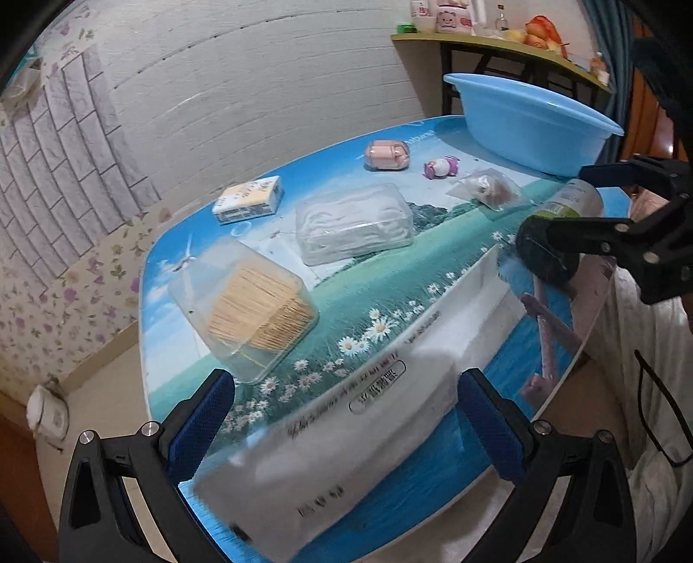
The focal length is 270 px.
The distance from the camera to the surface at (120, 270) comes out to sixty-seven centimetres.
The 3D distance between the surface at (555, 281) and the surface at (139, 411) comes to one hundred fourteen centimetres.
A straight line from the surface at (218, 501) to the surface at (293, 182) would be twenty-nine centimetres long.
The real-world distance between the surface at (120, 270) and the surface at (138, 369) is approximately forty-one centimetres.
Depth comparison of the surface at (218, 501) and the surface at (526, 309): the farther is the surface at (526, 309).
